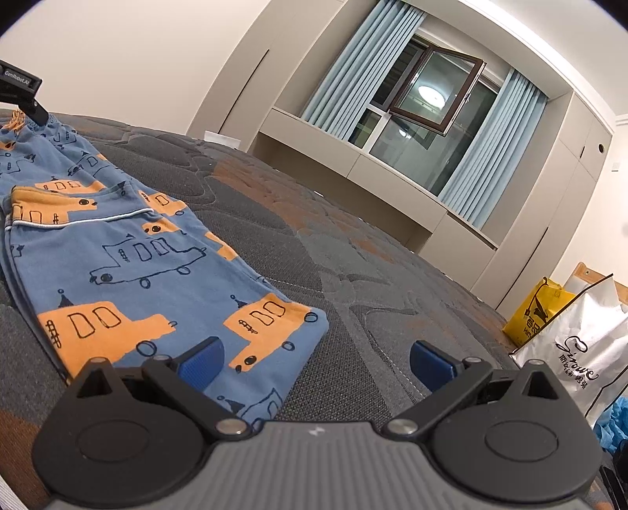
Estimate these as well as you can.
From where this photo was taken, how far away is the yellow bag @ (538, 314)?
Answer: ~27.4 in
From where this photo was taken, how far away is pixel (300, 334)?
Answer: ~7.5 in
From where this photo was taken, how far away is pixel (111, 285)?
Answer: ~5.5 in
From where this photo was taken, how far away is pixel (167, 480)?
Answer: ~1.5 in
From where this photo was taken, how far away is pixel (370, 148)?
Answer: ~92.4 in
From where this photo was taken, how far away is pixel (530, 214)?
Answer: ~64.3 in
